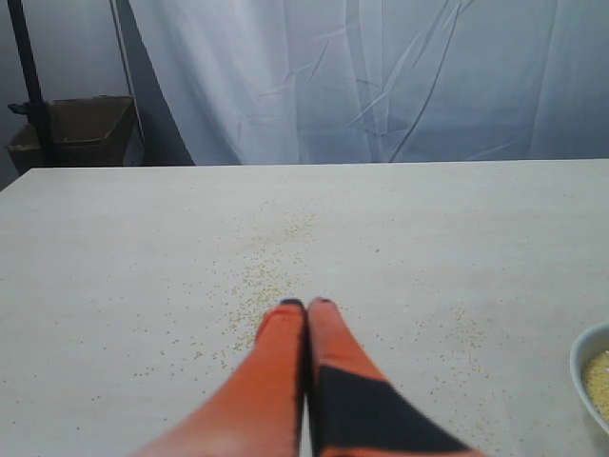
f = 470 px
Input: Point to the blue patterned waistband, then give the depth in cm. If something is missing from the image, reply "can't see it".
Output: can't see it
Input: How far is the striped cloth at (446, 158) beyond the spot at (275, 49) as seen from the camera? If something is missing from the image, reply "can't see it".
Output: can't see it
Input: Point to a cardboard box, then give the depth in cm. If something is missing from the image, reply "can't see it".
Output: (86, 129), 97.4 cm
